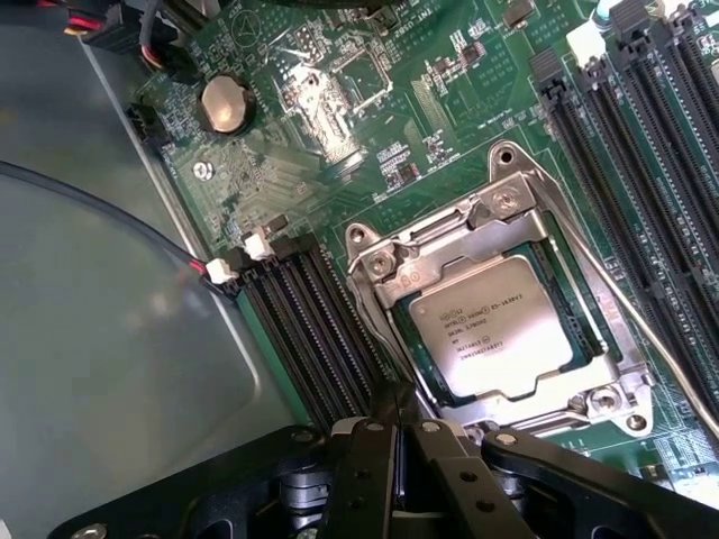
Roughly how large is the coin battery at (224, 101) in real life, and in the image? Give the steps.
Physical size: about 2.0 cm
Edge pixels: (224, 75), (224, 133)
Size in pixels = 133 - 75 = 58 px
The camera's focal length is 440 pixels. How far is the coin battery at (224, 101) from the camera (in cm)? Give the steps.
Distance = focal length * physical size / size in pixels = 440 * 2.0 / 58 = 15.2 cm
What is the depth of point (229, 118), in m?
0.16
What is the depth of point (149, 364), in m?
0.14
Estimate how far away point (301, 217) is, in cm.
16.7
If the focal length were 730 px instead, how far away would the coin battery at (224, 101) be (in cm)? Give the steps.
Distance = focal length * physical size / size in pixels = 730 * 2.0 / 58 = 25.2 cm
